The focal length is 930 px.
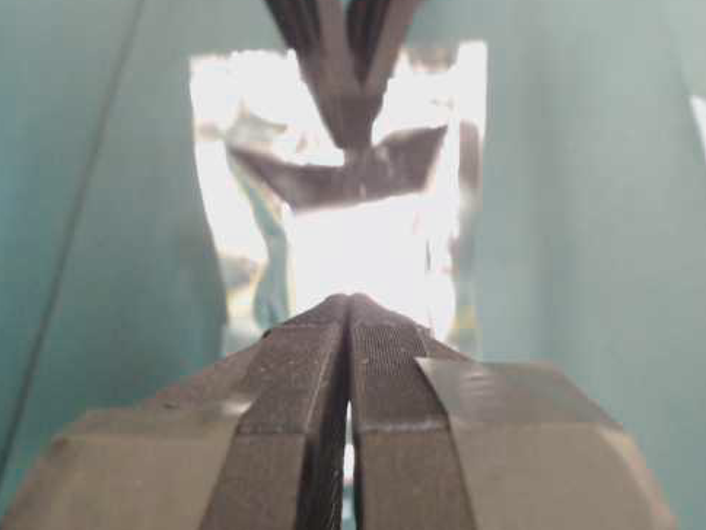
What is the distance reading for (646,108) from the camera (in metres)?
0.518

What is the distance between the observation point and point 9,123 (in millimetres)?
491

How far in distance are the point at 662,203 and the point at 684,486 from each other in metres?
0.163

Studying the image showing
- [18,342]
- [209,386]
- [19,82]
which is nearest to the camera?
[209,386]

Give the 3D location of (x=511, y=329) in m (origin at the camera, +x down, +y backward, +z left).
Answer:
(0.028, -0.406, -0.069)

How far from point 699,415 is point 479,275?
4.46 inches

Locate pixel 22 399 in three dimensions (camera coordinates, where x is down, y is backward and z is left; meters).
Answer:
(0.054, -0.374, 0.132)

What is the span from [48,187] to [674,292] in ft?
0.995

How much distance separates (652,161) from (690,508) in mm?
205

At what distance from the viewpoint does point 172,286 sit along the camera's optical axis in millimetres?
417

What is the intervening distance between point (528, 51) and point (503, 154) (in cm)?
9.7

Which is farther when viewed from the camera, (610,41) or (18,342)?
(610,41)

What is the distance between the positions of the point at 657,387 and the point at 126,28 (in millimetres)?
365

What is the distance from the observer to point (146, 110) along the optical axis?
0.502 meters

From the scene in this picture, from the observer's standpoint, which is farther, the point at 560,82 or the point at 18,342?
the point at 560,82

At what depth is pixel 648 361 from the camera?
395 mm

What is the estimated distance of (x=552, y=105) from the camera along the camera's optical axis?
1.695 ft

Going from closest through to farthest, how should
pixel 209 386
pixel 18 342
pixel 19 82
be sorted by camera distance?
pixel 209 386, pixel 18 342, pixel 19 82

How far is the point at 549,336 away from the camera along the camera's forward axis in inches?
15.90

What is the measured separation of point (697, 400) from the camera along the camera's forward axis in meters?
0.382

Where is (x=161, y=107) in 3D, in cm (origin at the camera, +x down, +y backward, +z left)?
(-8.5, -50.4, 10.3)

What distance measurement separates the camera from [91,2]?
57.2cm
